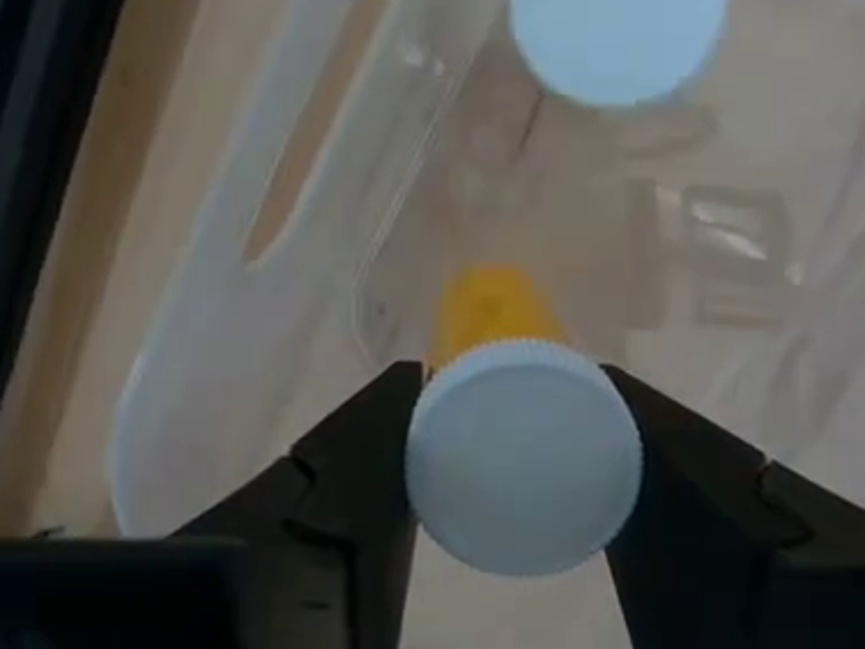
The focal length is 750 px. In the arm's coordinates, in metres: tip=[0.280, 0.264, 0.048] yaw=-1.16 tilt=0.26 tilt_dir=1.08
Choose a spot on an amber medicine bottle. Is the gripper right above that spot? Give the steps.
Amber medicine bottle: pixel (488, 307)
Spot straight below the gripper: (516, 406)
Gap right in the image: about -0.006 m
Gap up in the image: about 0.011 m
Image right, in the arm's axes = (cos(yaw), sin(yaw)) = (cos(-1.16), sin(-1.16)) = (0.399, -0.917)
Image up, in the arm's axes = (-sin(yaw), cos(yaw)) = (0.917, 0.399)
Move = gap right * image right + gap up * image up = -0.006 * (0.399, -0.917) + 0.011 * (0.917, 0.399) = (0.008, 0.010) m
Target = tip + move = (0.280, 0.264) + (0.008, 0.010) = (0.288, 0.274) m
Length of the move = sqrt(0.008^2 + 0.010^2) = 0.013 m
Lined up (within 0.02 m)? 0.013 < 0.02, so yes
